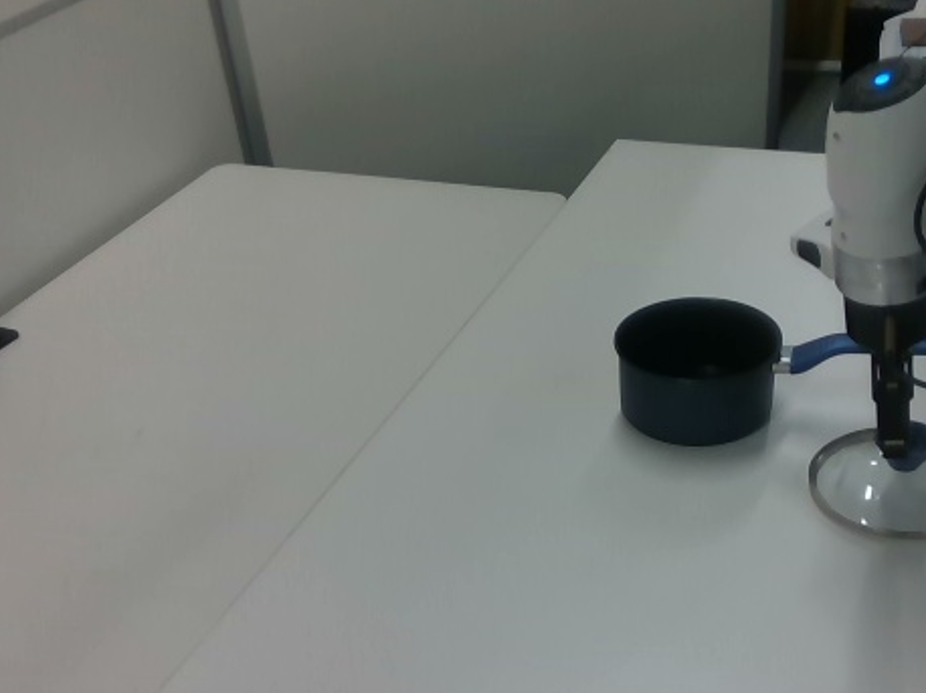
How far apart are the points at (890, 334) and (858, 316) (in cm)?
3.0
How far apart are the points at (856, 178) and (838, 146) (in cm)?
2.8
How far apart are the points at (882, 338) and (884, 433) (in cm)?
8.3
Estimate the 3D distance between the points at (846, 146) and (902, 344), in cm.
19.4
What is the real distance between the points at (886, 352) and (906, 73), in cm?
23.8
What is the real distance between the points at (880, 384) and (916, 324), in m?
0.057
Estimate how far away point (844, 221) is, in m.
0.966
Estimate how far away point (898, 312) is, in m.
1.007
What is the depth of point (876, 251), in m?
0.961
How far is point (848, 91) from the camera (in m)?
0.910
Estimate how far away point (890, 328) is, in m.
1.018
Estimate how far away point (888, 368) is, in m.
1.048
